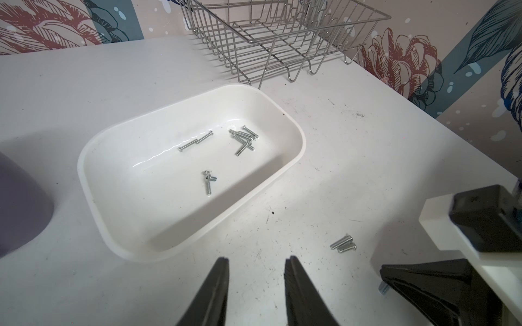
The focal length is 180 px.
Does the small silver screw seen at (350, 246) lie on the left-hand or right-hand side of the gripper? Answer: right
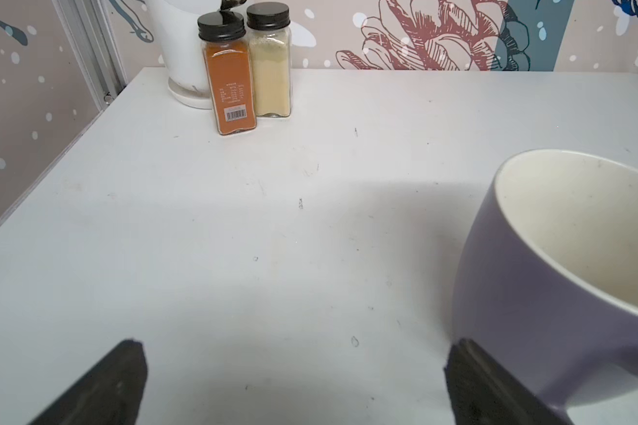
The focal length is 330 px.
Does the purple mug lie on the left-hand or right-hand side of the gripper? Answer: right
